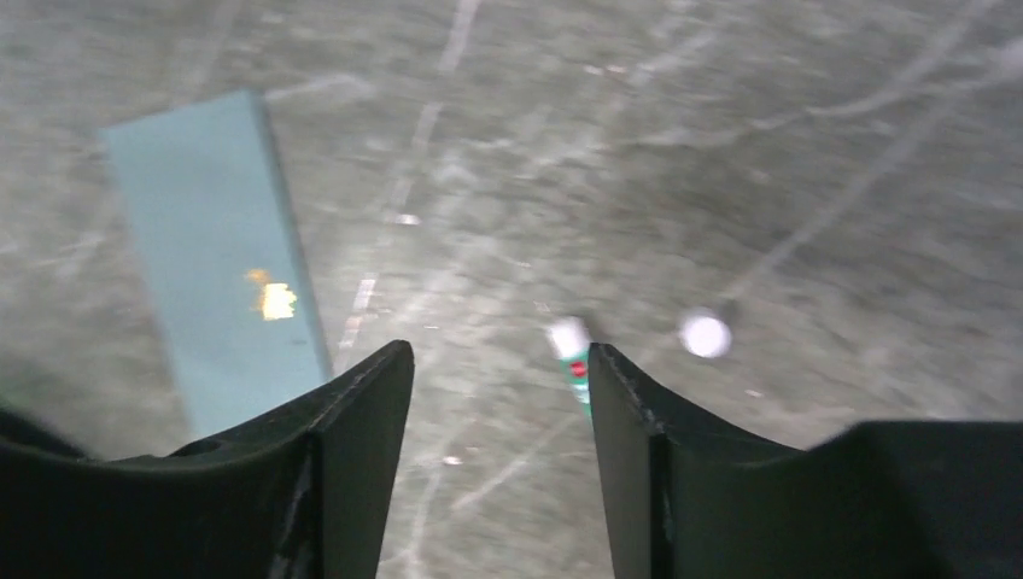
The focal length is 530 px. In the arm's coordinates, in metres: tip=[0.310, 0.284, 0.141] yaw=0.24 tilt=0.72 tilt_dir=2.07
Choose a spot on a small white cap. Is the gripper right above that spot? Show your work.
Small white cap: pixel (705, 332)
Where the gripper would land: (567, 278)
Offset right in the picture ~ 0.068 m
Offset up in the picture ~ -0.021 m
Picture right, in the arm's axes = (cos(yaw), sin(yaw)) = (cos(0.24), sin(0.24)) = (0.971, 0.238)
Picture up, in the arm's axes = (-sin(yaw), cos(yaw)) = (-0.238, 0.971)
Move = offset right * picture right + offset up * picture up = 0.068 * (0.971, 0.238) + (-0.021) * (-0.238, 0.971) = (0.071, -0.004) m
New position = tip + move = (0.310, 0.284) + (0.071, -0.004) = (0.381, 0.280) m
Length of the move = sqrt(0.071**2 + (-0.004)**2) = 0.071 m
Lined up (within 0.02 m)? 0.071 >= 0.02, so no
